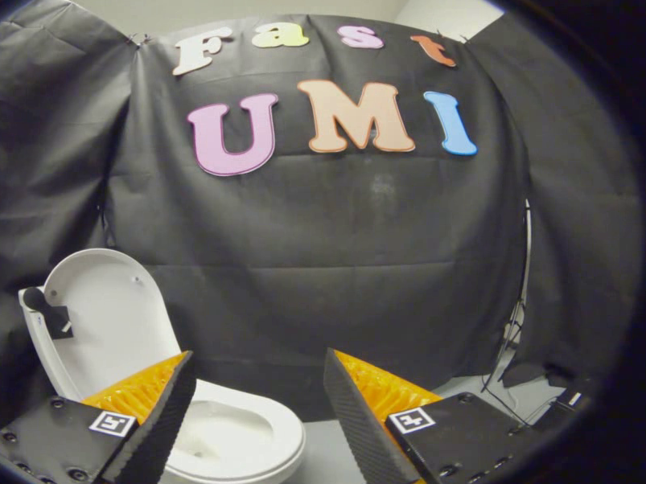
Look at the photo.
pixel (220, 101) distance from lens: 76.2 cm
pixel (277, 272) depth value: 78.0 cm
dist pixel (277, 272) to pixel (217, 162): 44.8 cm
estimated depth of pixel (111, 136): 71.5 cm
camera-to-pixel (217, 162) distance: 76.4 cm
depth of pixel (355, 279): 80.6 cm
